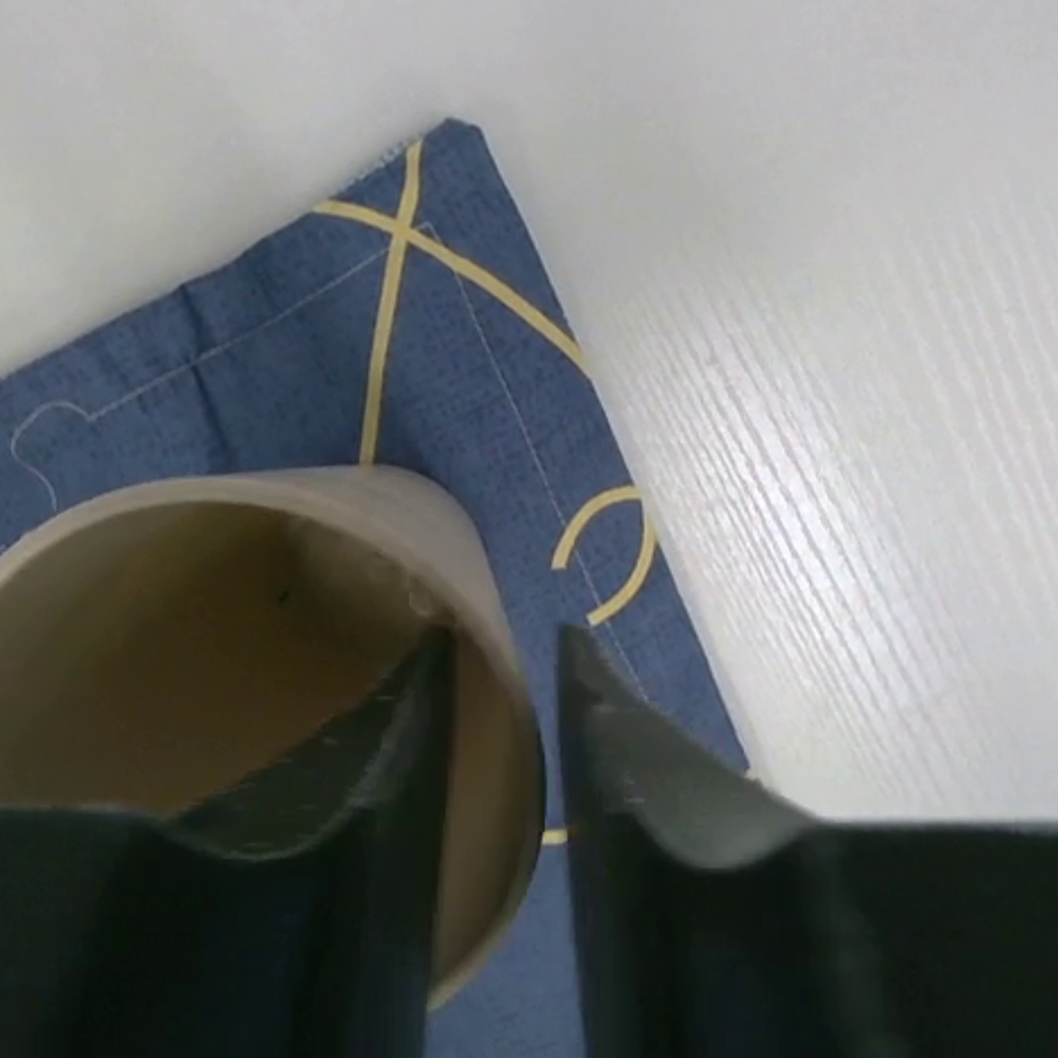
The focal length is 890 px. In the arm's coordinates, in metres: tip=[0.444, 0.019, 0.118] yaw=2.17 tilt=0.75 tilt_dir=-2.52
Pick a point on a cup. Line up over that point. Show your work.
Cup: pixel (177, 629)
Going straight down, the gripper lands at: (514, 556)
Offset right in the image: about -0.069 m
Offset up in the image: about -0.007 m
Image right, in the arm's axes = (cos(yaw), sin(yaw)) = (cos(2.17), sin(2.17)) = (-0.564, 0.826)
Image up, in the arm's axes = (-sin(yaw), cos(yaw)) = (-0.826, -0.564)
Move = offset right * image right + offset up * image up = -0.069 * (-0.564, 0.826) + (-0.007) * (-0.826, -0.564) = (0.045, -0.053) m
New position = tip + move = (0.444, 0.019) + (0.045, -0.053) = (0.489, -0.034) m
Length of the move = sqrt(0.045^2 + (-0.053)^2) = 0.070 m
Lined up already (within 0.02 m)? 0.070 >= 0.02, so no
